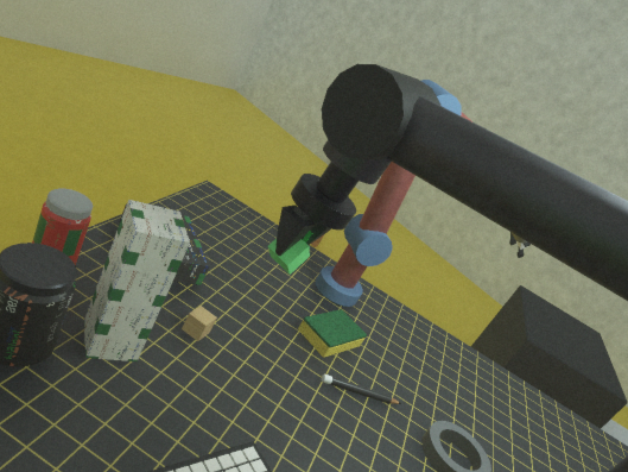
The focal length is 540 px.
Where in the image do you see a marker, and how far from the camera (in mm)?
(359, 389), 881 mm

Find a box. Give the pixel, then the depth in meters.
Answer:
(134, 281), 0.640 meters

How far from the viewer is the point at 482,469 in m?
0.839

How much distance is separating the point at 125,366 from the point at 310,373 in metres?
0.303

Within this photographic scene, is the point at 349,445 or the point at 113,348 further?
the point at 349,445

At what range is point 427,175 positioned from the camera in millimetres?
581

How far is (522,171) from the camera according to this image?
1.716 ft

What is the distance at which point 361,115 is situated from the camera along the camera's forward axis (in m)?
0.589

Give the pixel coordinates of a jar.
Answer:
(64, 221)

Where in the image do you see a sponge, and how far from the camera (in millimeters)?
(331, 332), 951 millimeters

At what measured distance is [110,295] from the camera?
2.099 ft

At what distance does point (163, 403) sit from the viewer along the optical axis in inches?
26.75

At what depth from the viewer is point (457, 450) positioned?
890 mm

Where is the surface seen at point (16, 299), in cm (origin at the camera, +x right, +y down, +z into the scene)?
(-31.9, 6.7, 56.8)

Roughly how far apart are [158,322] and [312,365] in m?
0.264

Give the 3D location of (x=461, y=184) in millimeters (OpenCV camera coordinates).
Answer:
(149, -52, 554)

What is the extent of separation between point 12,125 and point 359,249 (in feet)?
7.292

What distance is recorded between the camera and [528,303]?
2.234 m

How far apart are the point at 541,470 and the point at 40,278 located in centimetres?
87.6
